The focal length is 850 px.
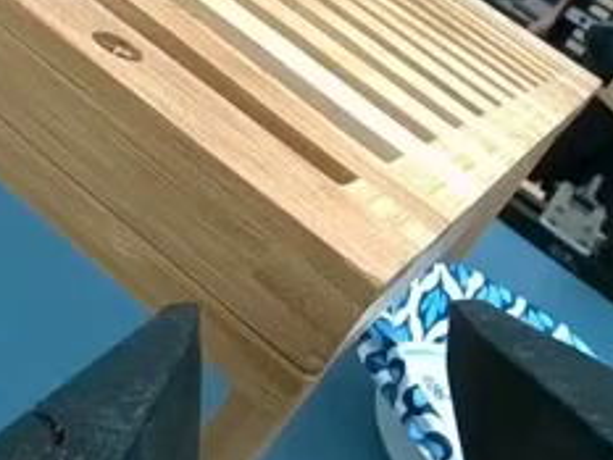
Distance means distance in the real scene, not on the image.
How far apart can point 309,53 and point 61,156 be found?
7.6 centimetres

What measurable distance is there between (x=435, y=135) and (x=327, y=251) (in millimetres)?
82

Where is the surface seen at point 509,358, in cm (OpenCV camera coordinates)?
(2.0, 1.3, 8.9)

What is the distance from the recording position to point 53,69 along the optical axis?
4.87 inches

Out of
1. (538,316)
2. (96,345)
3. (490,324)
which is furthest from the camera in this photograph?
(538,316)

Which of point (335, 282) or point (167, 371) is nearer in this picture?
point (167, 371)

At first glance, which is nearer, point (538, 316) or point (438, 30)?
point (438, 30)

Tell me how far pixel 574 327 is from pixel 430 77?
18.54 inches

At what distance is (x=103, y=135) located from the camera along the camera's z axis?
123mm

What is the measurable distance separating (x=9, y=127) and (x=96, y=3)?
0.090 feet

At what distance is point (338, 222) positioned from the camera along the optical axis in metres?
0.120

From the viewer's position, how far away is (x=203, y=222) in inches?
4.70

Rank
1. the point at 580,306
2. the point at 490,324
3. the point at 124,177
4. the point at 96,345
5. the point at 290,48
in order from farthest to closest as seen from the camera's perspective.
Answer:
the point at 580,306 > the point at 96,345 > the point at 290,48 > the point at 124,177 > the point at 490,324

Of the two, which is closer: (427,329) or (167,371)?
(167,371)

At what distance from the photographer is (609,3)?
625 mm

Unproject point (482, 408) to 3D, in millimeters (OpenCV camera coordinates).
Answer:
(19, 19, 95)

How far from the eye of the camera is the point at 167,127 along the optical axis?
0.391 ft

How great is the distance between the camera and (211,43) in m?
0.154

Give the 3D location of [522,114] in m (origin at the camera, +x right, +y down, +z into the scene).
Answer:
(0.065, -0.035, 0.261)

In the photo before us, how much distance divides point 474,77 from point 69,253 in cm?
21.8

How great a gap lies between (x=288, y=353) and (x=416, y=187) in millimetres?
46

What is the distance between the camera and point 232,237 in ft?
0.389

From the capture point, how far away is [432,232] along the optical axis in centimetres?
13.9
